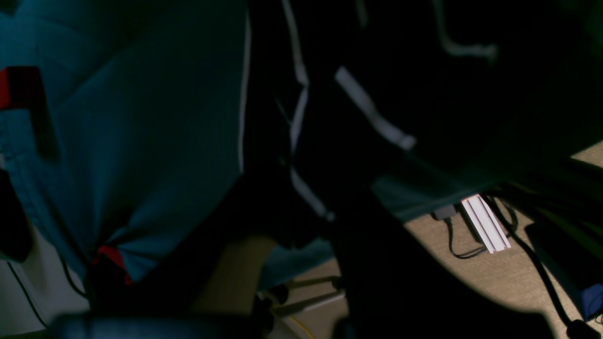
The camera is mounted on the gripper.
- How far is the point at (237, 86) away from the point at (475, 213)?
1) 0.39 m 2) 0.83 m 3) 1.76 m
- 2) 0.83 m
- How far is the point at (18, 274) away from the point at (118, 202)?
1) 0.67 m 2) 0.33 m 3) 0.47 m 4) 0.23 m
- 4) 0.23 m
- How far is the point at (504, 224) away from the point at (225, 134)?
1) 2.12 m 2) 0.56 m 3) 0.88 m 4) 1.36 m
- 3) 0.88 m
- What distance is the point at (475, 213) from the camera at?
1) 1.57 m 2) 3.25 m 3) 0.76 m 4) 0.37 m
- 3) 0.76 m
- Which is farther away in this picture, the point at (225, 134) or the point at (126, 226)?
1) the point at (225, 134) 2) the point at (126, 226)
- 2) the point at (126, 226)
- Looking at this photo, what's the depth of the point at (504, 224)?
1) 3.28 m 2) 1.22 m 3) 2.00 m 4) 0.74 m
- 4) 0.74 m
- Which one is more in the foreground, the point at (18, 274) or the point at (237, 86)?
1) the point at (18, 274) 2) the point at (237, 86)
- 2) the point at (237, 86)
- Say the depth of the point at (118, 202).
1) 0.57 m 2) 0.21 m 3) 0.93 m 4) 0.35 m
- 2) 0.21 m
